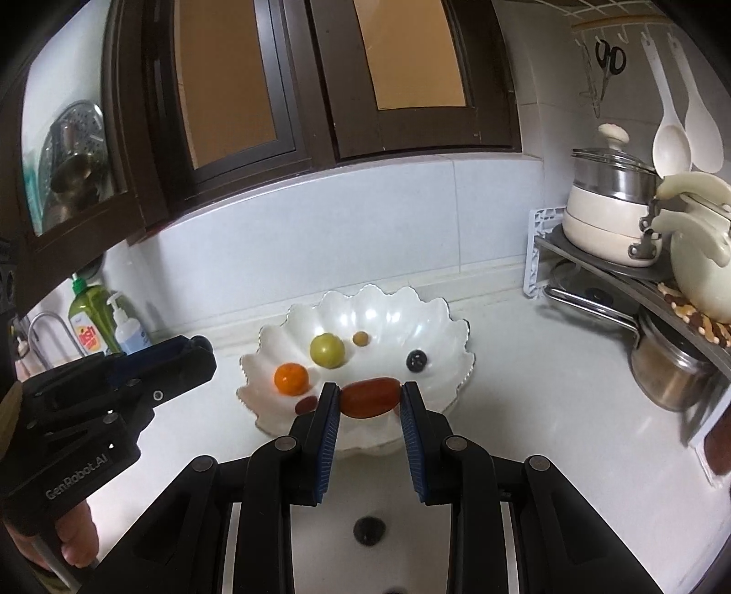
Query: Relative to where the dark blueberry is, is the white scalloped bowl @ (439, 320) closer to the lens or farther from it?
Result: farther
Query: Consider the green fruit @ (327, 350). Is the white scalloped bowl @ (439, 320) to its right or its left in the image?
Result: right
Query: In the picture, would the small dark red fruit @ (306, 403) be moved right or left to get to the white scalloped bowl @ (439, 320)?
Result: right
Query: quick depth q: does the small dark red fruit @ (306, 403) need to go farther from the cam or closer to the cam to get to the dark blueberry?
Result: closer
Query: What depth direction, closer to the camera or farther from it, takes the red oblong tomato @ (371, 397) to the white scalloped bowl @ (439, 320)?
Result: farther
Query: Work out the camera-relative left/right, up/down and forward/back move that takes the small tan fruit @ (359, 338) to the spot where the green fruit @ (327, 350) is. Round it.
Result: 4 centimetres to the left, then 1 centimetre down, then 5 centimetres back
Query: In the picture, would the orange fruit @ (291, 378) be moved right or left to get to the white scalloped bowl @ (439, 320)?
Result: right
